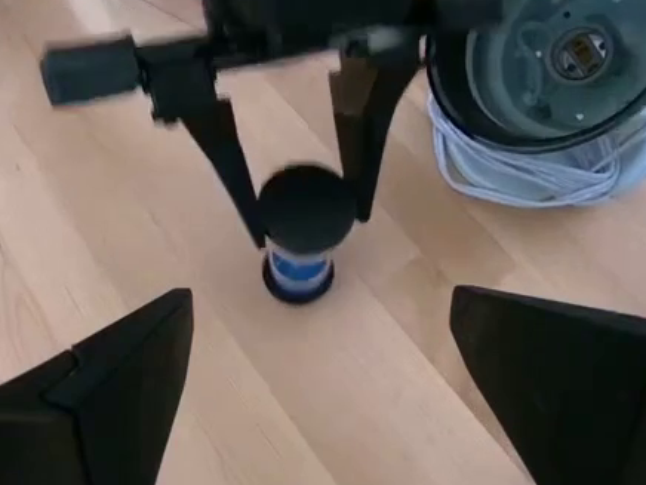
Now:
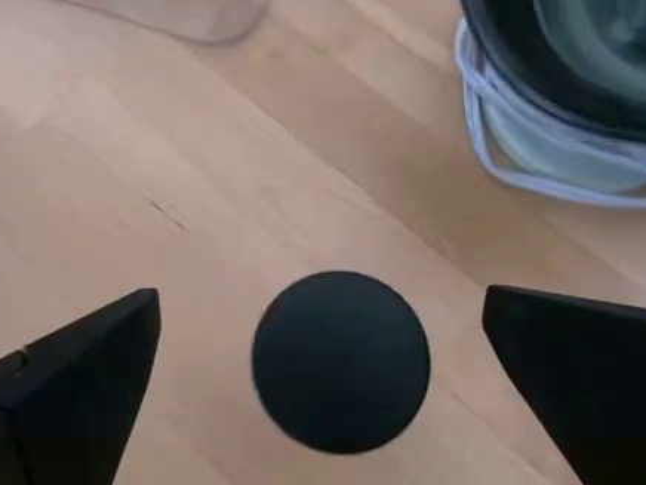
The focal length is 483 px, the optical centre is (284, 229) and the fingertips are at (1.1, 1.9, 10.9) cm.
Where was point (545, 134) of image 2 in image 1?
[484, 160]
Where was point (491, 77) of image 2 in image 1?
[452, 127]
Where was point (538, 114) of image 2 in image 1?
[481, 147]
